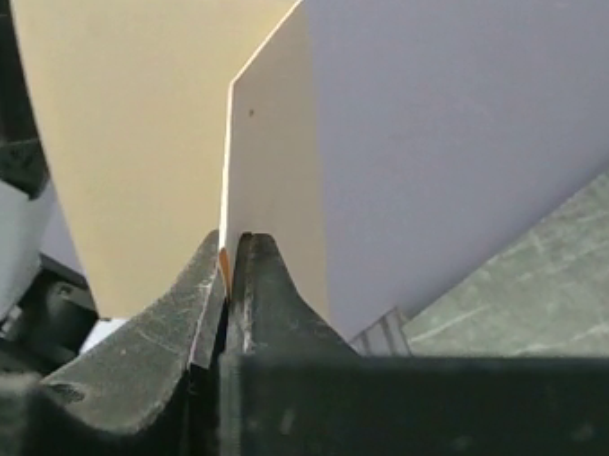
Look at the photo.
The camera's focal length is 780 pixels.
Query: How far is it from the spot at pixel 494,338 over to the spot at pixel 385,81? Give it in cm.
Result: Estimated: 28.1 cm.
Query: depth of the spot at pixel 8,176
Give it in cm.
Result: Its depth is about 45.1 cm.
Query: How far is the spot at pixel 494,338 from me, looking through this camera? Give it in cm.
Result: The spot at pixel 494,338 sits about 79.3 cm away.
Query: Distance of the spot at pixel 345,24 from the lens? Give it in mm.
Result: 777 mm, roughly.
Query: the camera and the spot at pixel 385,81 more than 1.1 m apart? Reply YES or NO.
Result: NO
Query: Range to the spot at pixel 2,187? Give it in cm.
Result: Its depth is about 46.4 cm.
